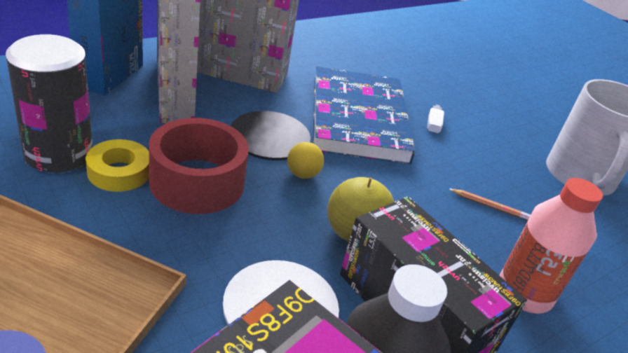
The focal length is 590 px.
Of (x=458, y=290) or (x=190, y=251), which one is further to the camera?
(x=190, y=251)

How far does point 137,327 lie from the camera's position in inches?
18.27

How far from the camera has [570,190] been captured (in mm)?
488

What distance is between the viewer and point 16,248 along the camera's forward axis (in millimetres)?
505

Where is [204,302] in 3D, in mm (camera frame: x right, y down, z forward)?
(-92, 106, 497)

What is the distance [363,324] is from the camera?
0.34 m

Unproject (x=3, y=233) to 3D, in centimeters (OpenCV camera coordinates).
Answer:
(-27.0, 5.0, 51.6)

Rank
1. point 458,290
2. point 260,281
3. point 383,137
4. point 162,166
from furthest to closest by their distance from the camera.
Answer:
1. point 383,137
2. point 162,166
3. point 260,281
4. point 458,290

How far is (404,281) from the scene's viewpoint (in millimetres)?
327

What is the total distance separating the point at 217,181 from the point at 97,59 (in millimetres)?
245

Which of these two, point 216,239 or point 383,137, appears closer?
point 216,239

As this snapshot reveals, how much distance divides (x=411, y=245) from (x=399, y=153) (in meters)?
0.23

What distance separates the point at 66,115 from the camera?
0.55 metres

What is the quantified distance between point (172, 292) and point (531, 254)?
0.31m

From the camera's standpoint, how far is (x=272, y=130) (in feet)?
2.31

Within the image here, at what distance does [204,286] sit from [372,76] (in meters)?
0.43

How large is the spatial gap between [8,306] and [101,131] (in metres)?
0.25

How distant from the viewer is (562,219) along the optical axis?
1.627 ft

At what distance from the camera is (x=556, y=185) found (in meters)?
0.72

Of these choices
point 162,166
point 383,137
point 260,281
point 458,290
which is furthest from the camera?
point 383,137

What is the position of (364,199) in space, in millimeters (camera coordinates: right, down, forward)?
(46, 22, 546)

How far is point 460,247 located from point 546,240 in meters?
0.08

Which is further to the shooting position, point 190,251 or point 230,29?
point 230,29
